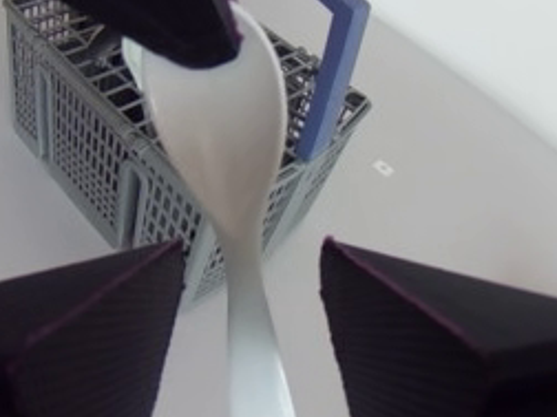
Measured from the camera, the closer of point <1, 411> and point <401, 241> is point <1, 411>.
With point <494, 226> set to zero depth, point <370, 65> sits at 12.7 centimetres.
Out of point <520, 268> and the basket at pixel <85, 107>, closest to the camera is the basket at pixel <85, 107>.
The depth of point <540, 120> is 61.1 centimetres.
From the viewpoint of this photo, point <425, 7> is 64.3 centimetres away.
